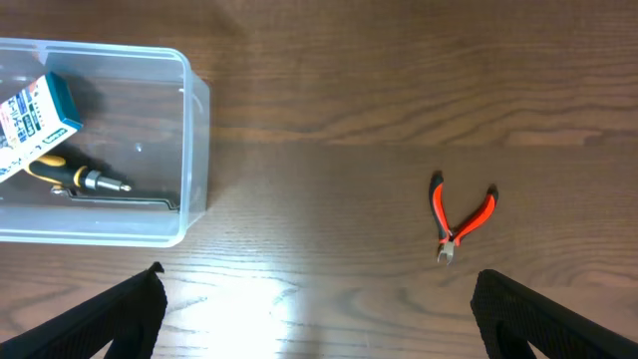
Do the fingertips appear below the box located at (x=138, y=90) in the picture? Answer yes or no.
Yes
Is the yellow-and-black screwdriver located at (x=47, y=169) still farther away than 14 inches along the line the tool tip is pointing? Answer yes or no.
No
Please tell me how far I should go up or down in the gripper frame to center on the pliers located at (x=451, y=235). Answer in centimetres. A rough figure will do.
Down by 16 centimetres
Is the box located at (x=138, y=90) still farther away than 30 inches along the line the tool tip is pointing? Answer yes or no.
No
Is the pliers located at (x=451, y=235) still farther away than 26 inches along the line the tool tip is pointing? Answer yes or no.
No
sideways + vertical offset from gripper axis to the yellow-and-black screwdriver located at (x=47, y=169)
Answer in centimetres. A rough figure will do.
Left by 31 centimetres; down by 7 centimetres
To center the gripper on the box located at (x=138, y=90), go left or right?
Left
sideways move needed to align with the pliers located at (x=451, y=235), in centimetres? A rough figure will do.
Right by 17 centimetres
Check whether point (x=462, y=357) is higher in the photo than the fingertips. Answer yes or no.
No
